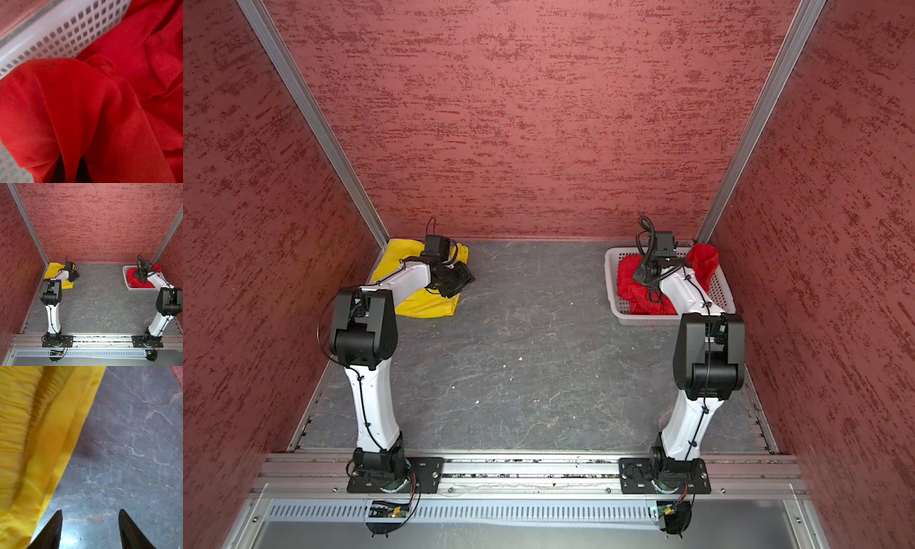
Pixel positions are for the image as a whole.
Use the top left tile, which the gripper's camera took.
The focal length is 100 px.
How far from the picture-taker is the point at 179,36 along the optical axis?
0.540 ft

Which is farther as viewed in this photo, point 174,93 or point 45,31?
point 174,93

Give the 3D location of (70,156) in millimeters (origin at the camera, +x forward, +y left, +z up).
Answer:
(71, 15, -43)

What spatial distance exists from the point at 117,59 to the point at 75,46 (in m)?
0.067

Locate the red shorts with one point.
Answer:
(66, 103)

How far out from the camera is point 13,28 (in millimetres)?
225

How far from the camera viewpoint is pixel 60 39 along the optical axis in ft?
0.437

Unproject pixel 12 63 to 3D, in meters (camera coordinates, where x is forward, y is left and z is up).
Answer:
(0.119, 0.107, 0.036)

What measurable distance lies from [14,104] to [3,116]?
0.015 metres

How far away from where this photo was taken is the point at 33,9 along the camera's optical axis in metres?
0.229

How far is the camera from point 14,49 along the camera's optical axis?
11.0 cm

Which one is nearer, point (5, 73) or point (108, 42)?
point (5, 73)

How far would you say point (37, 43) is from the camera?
120 mm

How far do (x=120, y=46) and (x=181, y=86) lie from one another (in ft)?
0.300

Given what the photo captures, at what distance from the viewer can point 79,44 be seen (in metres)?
0.157

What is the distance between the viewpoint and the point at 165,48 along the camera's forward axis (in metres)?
0.164

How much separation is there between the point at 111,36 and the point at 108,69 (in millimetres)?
51
